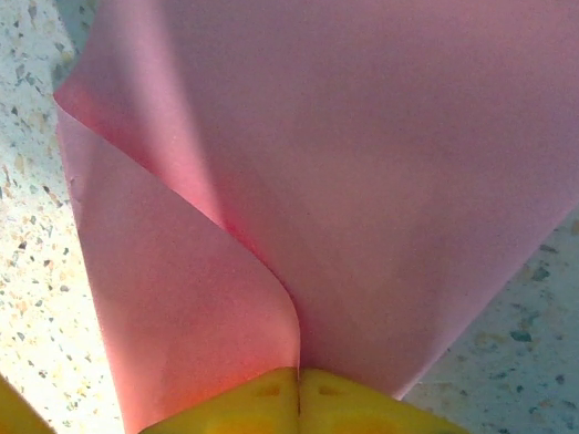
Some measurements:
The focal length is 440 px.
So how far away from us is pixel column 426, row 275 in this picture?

7.8 centimetres

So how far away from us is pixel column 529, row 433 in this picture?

7.7 centimetres

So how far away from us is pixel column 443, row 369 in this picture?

8.1 centimetres

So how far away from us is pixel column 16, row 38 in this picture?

10.4 centimetres

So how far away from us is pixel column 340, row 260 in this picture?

8.3 centimetres

